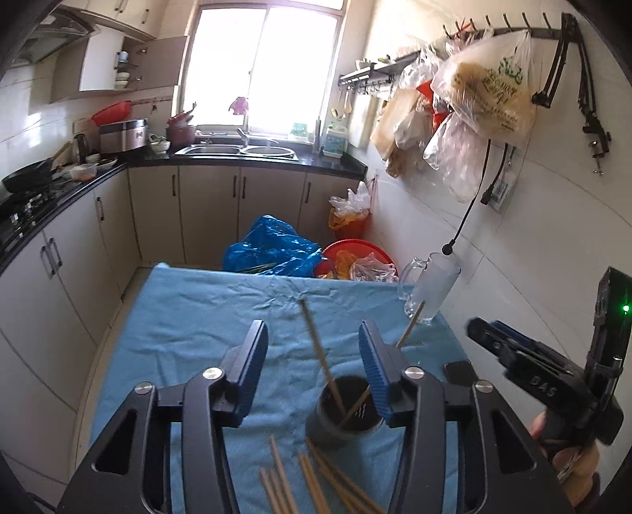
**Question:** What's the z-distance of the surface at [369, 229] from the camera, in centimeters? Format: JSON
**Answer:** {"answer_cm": 129}

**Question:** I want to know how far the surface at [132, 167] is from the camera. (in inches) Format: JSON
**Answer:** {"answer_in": 41}

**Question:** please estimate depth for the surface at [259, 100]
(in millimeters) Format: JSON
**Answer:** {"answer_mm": 1513}

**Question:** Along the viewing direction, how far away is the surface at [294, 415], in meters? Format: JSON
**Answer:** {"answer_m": 0.31}

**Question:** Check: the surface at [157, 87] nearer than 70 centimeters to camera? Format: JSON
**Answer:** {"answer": false}

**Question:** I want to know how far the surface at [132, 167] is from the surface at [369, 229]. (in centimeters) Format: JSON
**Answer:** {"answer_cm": 144}

